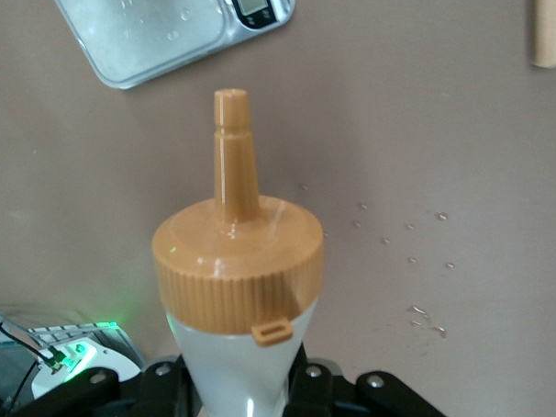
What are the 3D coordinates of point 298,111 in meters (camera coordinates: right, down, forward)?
(0.021, -0.098, 0.363)

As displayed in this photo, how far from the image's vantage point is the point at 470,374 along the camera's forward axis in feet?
1.655

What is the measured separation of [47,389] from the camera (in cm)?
58.5

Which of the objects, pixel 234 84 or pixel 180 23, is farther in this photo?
pixel 234 84

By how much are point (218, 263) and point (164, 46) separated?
0.291 m

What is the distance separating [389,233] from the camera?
414 mm

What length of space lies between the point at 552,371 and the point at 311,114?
471 mm

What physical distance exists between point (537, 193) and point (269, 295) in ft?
1.231

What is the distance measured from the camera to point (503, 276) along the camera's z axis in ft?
1.353

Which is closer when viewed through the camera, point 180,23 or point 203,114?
point 180,23

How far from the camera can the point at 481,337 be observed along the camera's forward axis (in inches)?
18.35

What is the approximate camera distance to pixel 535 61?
0.976 ft

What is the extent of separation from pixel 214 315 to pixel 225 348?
0.014m

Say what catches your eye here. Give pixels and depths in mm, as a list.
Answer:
- sauce bottle [240, 258]: 94 mm

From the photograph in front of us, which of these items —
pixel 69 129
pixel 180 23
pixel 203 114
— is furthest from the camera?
pixel 69 129

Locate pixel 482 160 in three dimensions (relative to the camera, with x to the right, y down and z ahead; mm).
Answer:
(202, -48, 352)

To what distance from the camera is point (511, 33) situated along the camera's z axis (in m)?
0.296

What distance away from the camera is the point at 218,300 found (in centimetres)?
9.0
